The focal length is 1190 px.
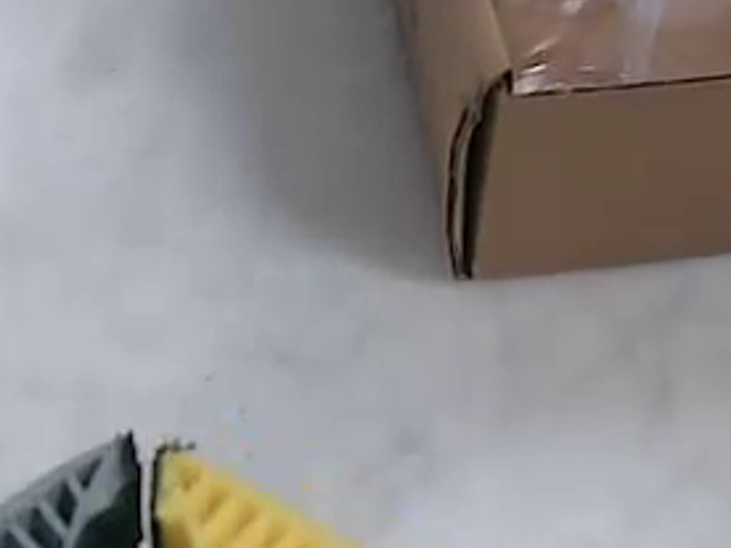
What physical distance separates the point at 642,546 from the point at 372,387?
1.92 inches

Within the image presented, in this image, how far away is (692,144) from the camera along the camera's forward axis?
0.612 feet

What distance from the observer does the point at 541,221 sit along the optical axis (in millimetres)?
201

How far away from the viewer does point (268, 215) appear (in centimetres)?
22.5

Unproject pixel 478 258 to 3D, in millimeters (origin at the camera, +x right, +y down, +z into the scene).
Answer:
(19, -3, 210)

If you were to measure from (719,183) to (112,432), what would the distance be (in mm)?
109

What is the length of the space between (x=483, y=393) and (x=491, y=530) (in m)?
0.024

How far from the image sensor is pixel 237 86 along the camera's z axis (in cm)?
24.1

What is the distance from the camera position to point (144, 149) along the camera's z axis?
0.233 m

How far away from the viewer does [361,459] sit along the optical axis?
0.657 ft

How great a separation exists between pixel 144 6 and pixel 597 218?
4.35 inches

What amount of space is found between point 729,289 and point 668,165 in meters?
0.031

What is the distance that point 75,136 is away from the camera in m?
0.236

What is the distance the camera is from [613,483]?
19.7cm

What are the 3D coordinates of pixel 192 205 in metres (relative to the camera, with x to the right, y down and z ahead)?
(-0.033, -0.013, 0.226)

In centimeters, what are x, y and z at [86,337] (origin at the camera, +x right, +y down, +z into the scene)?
(-5.0, 1.2, 21.3)

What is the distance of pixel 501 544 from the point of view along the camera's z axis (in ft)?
0.632

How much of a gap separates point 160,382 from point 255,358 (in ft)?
0.057
